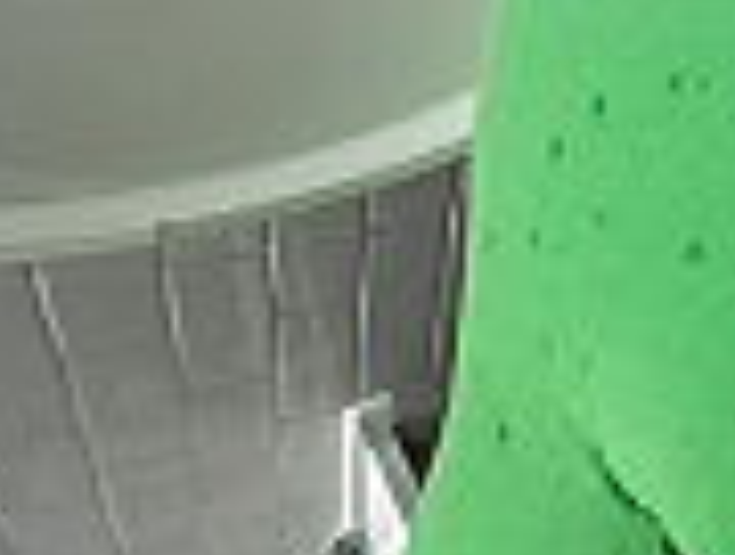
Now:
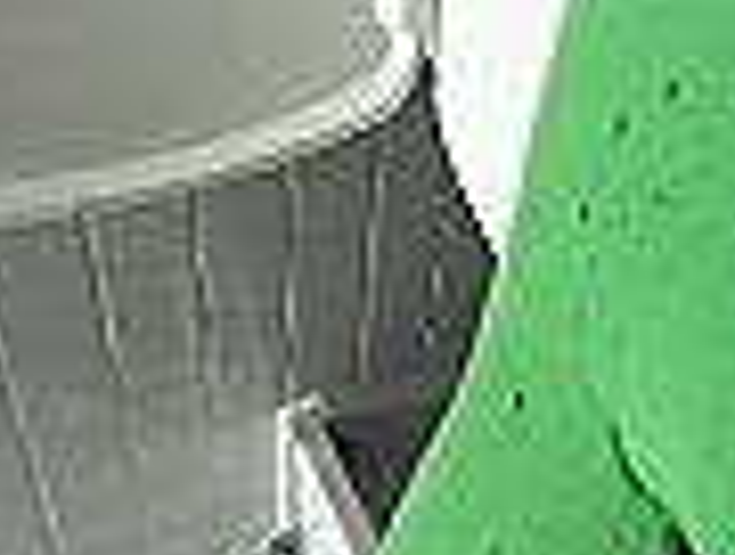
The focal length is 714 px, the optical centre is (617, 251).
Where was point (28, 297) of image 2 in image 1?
[91, 293]
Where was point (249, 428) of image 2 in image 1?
[314, 425]
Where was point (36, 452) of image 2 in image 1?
[100, 451]
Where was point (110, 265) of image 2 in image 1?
[176, 259]
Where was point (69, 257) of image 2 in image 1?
[134, 250]
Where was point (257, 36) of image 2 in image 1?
[373, 18]
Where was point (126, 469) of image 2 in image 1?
[190, 468]
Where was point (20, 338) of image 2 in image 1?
[83, 336]
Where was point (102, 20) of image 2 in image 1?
out of view
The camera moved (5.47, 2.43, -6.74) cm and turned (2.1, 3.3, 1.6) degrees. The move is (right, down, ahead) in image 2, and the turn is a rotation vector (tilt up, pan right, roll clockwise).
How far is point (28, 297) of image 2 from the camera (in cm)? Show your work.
Same point in image 1: (91, 293)
Lens distortion: small
Without the rotation = (91, 293) rotated by (-2.1, -3.3, -1.6) degrees = (25, 338)
Parallax in y = 338 - 297 = 41 px
Pixels from centre = 338 - 251 = 87 px
Depth = (focal length * move down - pixels from centre * move ahead) / parallax = (714 * 2.43 - 87 * (-6.74)) / 41 = (1735.02 - (-586.38)) / 41 = 2321.4 / 41 = 56.6 cm
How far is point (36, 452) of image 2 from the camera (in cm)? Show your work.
Same point in image 1: (100, 451)
Lens distortion: small
Without the rotation = (100, 451) rotated by (-2.1, -3.3, -1.6) degrees = (34, 505)
Parallax in y = 505 - 452 = 53 px
Pixels from centre = 505 - 251 = 254 px
Depth = (focal length * move down - pixels from centre * move ahead) / parallax = (714 * 2.43 - 254 * (-6.74)) / 53 = (1735.02 - (-1711.96)) / 53 = 3446.98 / 53 = 65.0 cm
